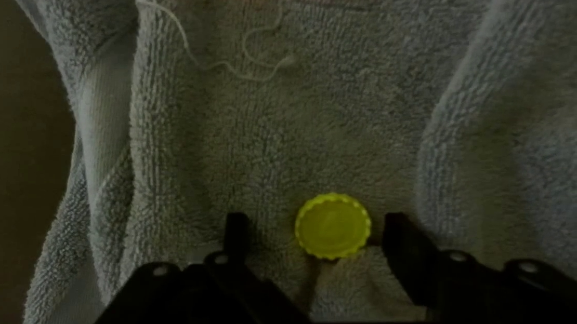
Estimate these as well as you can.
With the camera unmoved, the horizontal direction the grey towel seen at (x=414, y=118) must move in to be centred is left.
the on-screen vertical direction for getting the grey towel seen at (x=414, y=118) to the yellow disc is down
